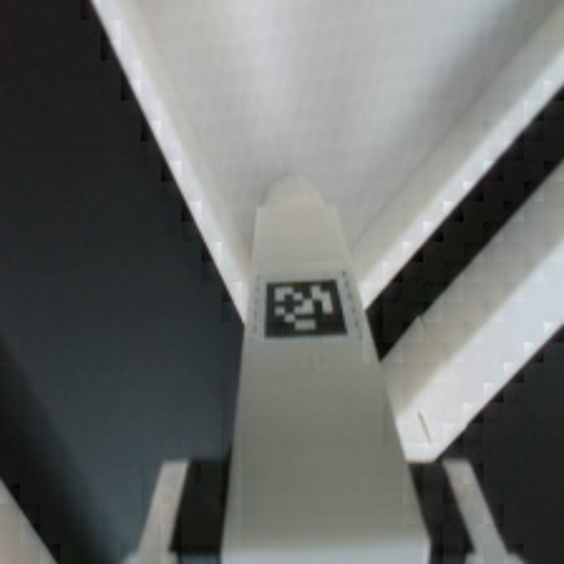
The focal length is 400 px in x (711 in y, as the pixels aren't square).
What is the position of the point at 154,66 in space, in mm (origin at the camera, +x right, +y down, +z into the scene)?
(-50, -46, 153)

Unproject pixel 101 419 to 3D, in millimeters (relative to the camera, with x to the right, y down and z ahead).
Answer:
(-94, 41, 204)

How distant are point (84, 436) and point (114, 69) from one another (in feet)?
0.35

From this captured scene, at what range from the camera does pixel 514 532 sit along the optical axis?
226mm

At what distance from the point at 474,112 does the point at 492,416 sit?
0.09 metres

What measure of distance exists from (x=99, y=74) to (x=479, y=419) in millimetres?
208

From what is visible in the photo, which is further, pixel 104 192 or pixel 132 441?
pixel 132 441

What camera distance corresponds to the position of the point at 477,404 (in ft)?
0.57

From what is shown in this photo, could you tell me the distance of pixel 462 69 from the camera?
0.17 meters

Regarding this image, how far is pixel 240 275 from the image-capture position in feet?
0.54

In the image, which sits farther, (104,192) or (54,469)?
(54,469)

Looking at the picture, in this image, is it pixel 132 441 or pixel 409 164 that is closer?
pixel 409 164

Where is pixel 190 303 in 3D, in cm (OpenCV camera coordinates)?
(-4.7, 0.7, 19.3)

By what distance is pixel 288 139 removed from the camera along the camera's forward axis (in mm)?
179

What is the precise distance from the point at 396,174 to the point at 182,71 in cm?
9.9

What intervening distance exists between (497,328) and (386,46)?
8.2cm

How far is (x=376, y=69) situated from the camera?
0.17 metres

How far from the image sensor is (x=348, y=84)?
0.17 meters

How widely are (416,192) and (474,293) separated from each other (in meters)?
0.04

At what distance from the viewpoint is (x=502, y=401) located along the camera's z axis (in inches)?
8.24

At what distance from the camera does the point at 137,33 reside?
14.4cm
